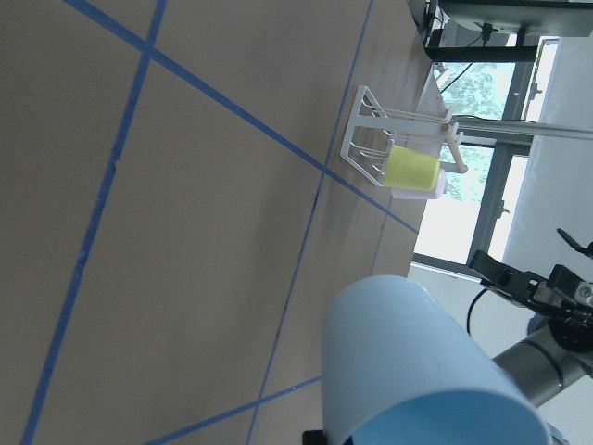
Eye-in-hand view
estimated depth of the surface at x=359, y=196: 887 millimetres.
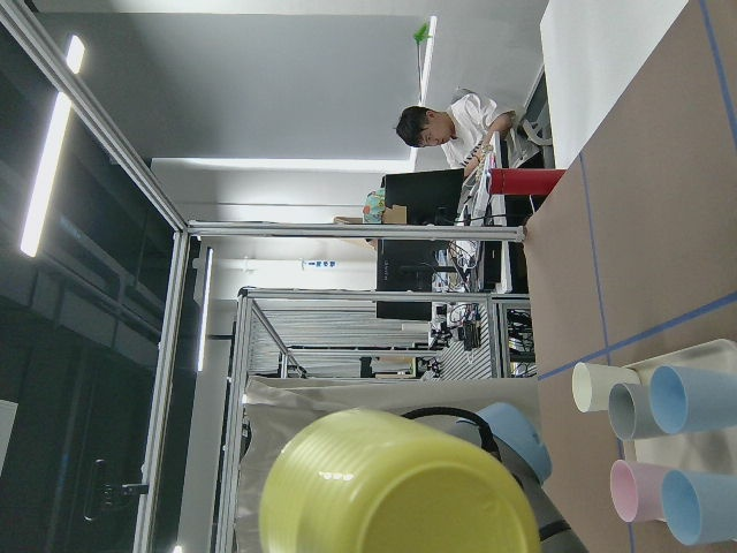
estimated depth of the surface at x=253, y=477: 1801 millimetres.
